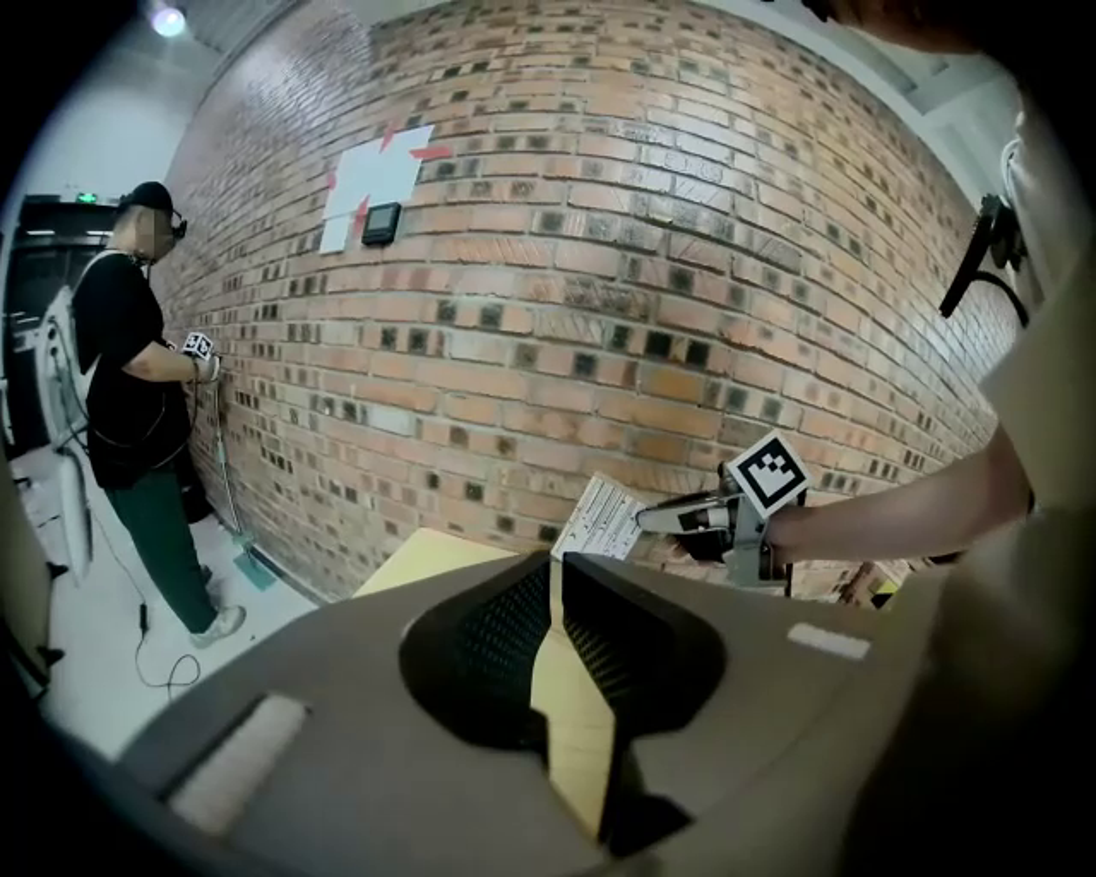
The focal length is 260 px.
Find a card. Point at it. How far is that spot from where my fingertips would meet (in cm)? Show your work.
Where the fingertips would meet: pixel (568, 550), depth: about 11.0 cm
Card: pixel (600, 516), depth: about 32.8 cm
Forward = object depth - fingertip depth = 32.8 - 11.0 = 21.8 cm
Right of the fingertips: about 5.7 cm
Down from the fingertips: about 5.8 cm
Total distance = sqrt(forward^2 + right^2 + down^2) = sqrt(21.8^2 + 5.7^2 + 5.8^2) = 23.3 cm
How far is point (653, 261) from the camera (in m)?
0.38
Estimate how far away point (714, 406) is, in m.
0.43
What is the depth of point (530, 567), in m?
0.09
